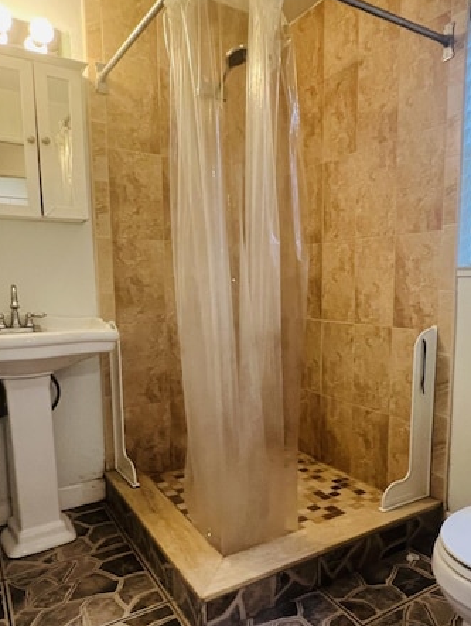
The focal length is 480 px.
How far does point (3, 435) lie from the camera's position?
2.24 m

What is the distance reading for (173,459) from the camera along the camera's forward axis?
2525mm

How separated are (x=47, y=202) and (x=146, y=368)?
34.8 inches

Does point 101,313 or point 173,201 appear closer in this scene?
point 173,201

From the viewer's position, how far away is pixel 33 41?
2.29m

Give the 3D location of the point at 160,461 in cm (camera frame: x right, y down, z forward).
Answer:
(-38, 79, 250)

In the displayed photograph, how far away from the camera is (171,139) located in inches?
65.8

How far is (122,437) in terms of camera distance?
2.33m

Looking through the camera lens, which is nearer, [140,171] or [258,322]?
[258,322]

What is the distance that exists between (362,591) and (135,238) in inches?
73.4

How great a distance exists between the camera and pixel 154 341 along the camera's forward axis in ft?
8.24

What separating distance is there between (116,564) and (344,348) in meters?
1.41

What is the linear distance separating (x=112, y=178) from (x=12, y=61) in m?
0.58

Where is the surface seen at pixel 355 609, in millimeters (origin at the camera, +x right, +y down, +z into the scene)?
(415, 1023, 1529)

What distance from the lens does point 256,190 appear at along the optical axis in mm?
1519

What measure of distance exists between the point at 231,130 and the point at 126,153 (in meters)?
1.01

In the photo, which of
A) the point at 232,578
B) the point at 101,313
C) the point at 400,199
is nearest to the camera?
the point at 232,578

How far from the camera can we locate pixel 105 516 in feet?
7.48

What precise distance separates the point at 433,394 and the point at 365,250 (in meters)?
0.75

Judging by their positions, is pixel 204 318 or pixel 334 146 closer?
pixel 204 318

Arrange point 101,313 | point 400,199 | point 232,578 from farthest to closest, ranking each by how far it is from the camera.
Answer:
point 101,313
point 400,199
point 232,578

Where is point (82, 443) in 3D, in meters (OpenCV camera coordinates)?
(-0.73, 0.65, 2.39)

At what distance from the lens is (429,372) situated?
186 cm
